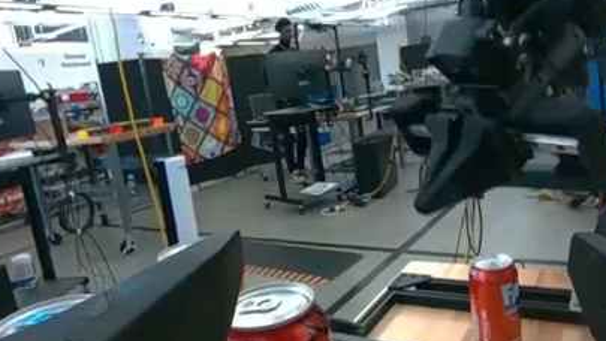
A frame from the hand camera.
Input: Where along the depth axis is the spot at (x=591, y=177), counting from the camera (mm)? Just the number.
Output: 297
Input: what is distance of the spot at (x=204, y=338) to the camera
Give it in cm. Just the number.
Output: 9.0
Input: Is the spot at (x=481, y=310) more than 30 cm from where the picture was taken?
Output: yes
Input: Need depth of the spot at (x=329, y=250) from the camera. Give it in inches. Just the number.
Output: 136.6
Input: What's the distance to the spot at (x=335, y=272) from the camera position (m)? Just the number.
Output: 3.064
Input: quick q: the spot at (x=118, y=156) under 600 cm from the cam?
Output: yes
